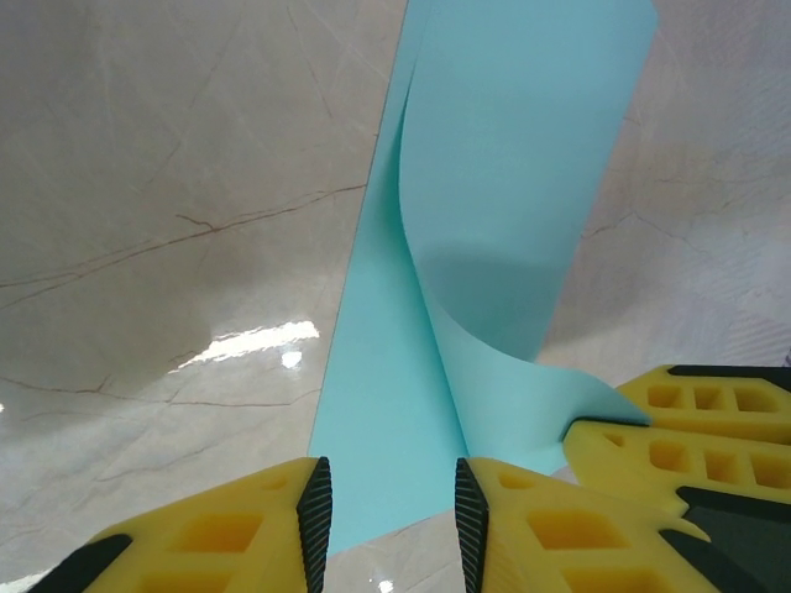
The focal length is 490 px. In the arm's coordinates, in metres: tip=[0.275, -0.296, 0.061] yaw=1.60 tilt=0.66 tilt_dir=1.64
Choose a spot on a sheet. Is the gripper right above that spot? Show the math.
Sheet: at (494, 185)
Going straight down, the gripper lands at: (287, 381)
Offset right in the picture: about 0.069 m
Offset up in the picture: about 0.041 m
Picture right, in the arm's axes = (cos(yaw), sin(yaw)) = (cos(1.60), sin(1.60)) = (-0.029, 1.000)
Picture up, in the arm's axes = (-sin(yaw), cos(yaw)) = (-1.000, -0.029)
Move = offset right * picture right + offset up * picture up = 0.069 * (-0.029, 1.000) + 0.041 * (-1.000, -0.029) = (-0.043, 0.068) m
New position = tip + move = (0.275, -0.296) + (-0.043, 0.068) = (0.232, -0.228) m
Length of the move = sqrt((-0.043)^2 + 0.068^2) = 0.080 m
Lined up (within 0.02 m)? 0.080 >= 0.02, so no
